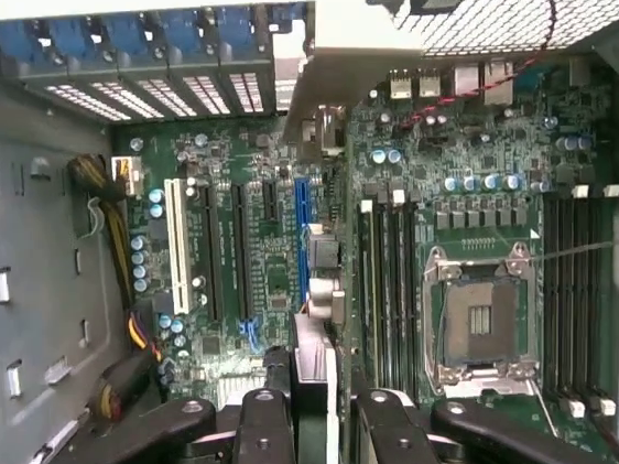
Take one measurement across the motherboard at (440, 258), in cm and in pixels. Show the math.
Actual size ≈ 31.7 cm
Edge pixels: (132, 251), (609, 263)
Apparent size = √((609 − 132)² + (263 − 251)²) = 477 px
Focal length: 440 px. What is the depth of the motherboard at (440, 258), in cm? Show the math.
Depth = focal length × actual size / apparent size = 440 × 31.7 / 477 = 29.2 cm
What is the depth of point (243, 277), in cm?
28.3
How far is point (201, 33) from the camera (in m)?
0.166
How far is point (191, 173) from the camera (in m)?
0.282
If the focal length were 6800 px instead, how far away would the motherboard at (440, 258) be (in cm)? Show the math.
Depth = focal length × actual size / apparent size = 6800 × 31.7 / 477 = 451.9 cm
